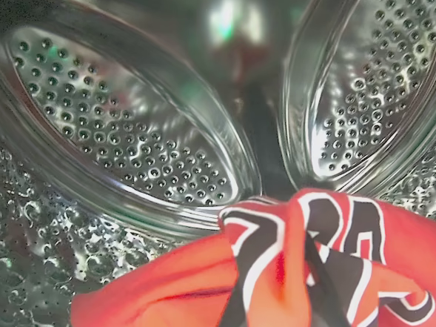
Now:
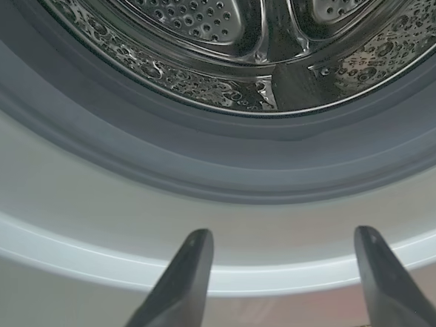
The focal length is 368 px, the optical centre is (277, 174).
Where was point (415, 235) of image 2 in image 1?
out of view
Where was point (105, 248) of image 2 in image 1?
out of view
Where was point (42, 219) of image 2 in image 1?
out of view
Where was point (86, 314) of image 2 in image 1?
out of view
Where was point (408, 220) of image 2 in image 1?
out of view
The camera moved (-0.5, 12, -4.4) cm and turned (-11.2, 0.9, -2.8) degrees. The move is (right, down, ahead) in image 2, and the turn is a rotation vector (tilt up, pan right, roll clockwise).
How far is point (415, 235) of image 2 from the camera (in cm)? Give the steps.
Same point in image 1: out of view, so can't triangulate
Depth: about 25.7 cm
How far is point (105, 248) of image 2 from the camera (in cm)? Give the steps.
Same point in image 1: out of view, so can't triangulate
Depth: about 22.6 cm
